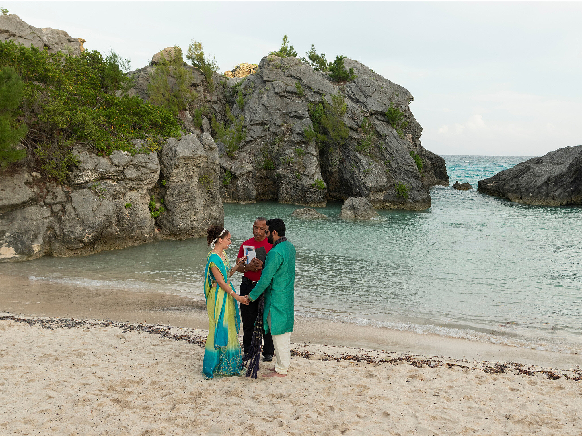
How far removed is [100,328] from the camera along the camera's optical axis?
667 cm

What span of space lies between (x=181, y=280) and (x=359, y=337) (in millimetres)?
6025

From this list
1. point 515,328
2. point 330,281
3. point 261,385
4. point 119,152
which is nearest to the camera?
point 261,385

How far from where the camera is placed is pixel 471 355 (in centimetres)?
662

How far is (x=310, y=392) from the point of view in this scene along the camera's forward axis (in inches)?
178

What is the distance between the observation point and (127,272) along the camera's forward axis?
11622mm

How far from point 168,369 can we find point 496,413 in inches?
164

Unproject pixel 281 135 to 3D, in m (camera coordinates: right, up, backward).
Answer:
(-0.92, 7.87, -34.08)

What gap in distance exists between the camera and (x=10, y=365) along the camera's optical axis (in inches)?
191

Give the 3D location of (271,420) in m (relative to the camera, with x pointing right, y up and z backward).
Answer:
(-0.21, -2.18, -3.90)

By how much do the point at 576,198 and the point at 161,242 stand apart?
123ft

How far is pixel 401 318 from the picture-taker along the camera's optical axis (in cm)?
852

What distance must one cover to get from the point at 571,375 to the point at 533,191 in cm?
3603

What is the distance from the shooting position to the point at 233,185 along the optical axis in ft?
109

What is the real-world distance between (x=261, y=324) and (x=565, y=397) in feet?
13.1

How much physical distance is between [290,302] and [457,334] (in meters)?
4.75

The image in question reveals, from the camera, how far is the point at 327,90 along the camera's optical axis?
34.9m

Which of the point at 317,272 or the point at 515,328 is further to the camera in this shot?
the point at 317,272

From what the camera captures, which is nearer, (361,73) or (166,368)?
(166,368)

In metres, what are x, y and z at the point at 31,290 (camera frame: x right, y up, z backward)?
(-6.75, -1.86, -9.28)

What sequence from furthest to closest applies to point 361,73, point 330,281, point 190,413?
point 361,73, point 330,281, point 190,413

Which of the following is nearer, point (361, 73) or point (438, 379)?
point (438, 379)

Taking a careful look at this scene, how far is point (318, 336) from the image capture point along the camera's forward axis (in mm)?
7193
